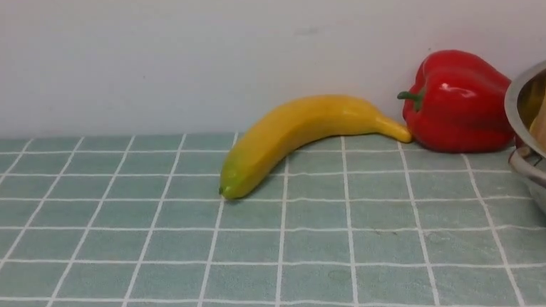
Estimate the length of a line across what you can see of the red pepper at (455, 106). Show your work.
True size ~ 8.1 cm
Opposite edges: (450, 49), (459, 152)
Size in pixels = sqrt((459 - 450)**2 + (152 - 49)**2) = 103 px
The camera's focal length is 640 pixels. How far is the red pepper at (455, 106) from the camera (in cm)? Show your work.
Distance from the camera = focal length * true size / size in pixels = 640 * 8.1 / 103 = 50.3 cm
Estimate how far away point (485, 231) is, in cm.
43.1
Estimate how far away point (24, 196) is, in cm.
50.0
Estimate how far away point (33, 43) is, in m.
0.554
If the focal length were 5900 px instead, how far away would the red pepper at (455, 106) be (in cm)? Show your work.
Distance from the camera = focal length * true size / size in pixels = 5900 * 8.1 / 103 = 464.0 cm
